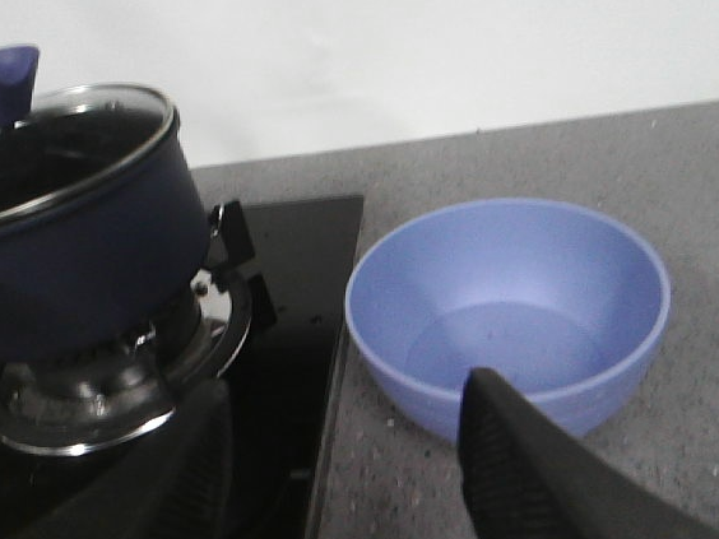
Query: What's the depth to the spot at (371, 46)?
Result: It's 56.4 cm away.
Query: I'd like the distance from the camera to the spot at (356, 461).
Result: Depth: 32.4 cm.
Query: Which object, the spot at (232, 416) or the spot at (188, 80), has more distance to the camera?
Result: I'd go with the spot at (188, 80).
Query: For the spot at (625, 533) and the spot at (272, 500), which is farther from the camera?
Result: That would be the spot at (272, 500).
